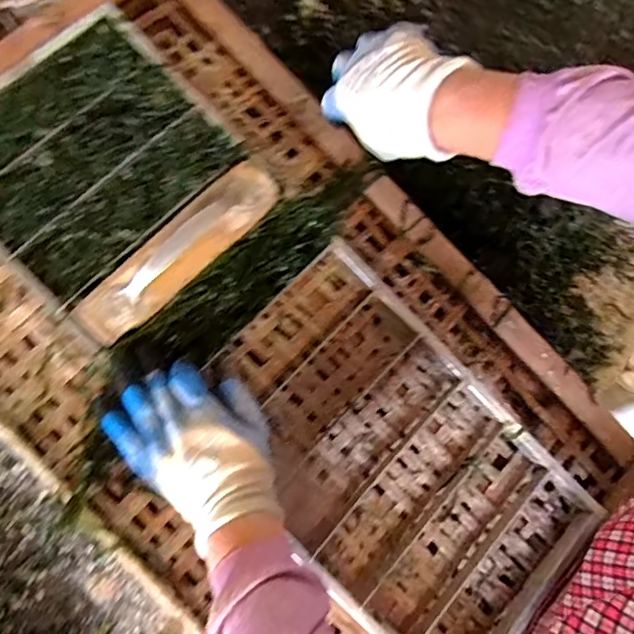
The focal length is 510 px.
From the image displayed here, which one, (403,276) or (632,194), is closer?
(632,194)

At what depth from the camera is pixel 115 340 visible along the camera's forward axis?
442mm

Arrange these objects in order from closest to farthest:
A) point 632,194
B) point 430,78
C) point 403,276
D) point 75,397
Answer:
point 632,194
point 430,78
point 75,397
point 403,276

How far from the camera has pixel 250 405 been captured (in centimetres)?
45.0

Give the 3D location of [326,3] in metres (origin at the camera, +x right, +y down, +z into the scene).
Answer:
(0.014, -0.500, 0.859)

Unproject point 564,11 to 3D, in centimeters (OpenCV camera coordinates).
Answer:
(37.9, -46.5, 83.9)

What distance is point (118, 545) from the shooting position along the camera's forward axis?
0.416 m

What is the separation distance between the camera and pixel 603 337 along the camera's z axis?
25.50 inches

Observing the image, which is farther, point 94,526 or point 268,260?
point 268,260

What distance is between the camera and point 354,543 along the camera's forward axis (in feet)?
1.556

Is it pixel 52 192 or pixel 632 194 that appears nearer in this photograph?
pixel 632 194

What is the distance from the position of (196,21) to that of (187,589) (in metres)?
0.579

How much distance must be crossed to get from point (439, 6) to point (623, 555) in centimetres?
87.2

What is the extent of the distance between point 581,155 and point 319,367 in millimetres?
280

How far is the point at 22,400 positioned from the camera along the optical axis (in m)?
0.438

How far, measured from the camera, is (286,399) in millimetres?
491

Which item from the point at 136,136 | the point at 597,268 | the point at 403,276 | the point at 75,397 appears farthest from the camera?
the point at 597,268

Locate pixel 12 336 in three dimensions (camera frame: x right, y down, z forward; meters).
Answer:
(-0.280, 0.018, 0.456)

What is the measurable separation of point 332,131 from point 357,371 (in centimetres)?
25.6

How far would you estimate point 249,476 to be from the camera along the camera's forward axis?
405mm

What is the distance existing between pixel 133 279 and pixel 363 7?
0.668 metres

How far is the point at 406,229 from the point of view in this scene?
0.562 meters

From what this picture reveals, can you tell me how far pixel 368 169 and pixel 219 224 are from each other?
0.595ft
